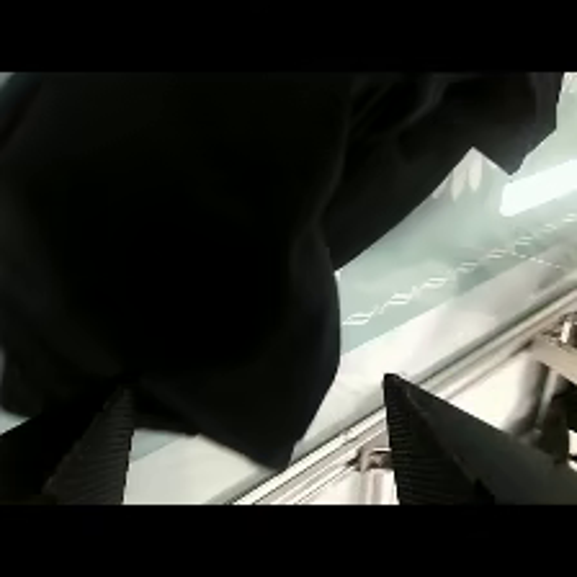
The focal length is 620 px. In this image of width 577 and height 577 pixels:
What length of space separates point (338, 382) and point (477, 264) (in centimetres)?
13.7

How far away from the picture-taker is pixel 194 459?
0.966 ft

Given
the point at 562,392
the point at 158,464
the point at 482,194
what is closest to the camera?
the point at 158,464

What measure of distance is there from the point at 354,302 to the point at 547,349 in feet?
0.768

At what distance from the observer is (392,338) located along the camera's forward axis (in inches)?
14.68

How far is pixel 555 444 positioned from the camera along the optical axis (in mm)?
562

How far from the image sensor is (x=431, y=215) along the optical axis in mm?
360

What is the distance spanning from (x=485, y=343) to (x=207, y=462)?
0.247m

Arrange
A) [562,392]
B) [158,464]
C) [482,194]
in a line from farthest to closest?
[562,392] → [482,194] → [158,464]

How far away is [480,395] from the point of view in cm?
47.2

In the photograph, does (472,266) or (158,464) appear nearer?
(158,464)

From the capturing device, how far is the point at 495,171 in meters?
0.392

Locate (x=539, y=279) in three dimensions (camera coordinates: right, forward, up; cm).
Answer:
(21.1, 48.2, 1.5)

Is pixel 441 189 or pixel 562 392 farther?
pixel 562 392

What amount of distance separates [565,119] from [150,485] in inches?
14.55

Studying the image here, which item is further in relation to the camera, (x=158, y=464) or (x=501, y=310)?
(x=501, y=310)

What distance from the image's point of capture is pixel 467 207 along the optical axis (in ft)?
1.258

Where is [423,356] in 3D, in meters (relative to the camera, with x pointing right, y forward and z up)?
(0.101, 0.404, -0.038)

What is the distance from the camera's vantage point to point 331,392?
1.146ft

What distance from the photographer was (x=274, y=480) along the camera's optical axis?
1.112ft

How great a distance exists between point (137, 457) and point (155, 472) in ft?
0.051

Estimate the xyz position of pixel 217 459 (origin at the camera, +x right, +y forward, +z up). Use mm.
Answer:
(-25, 305, -80)

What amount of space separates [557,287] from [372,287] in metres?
0.242
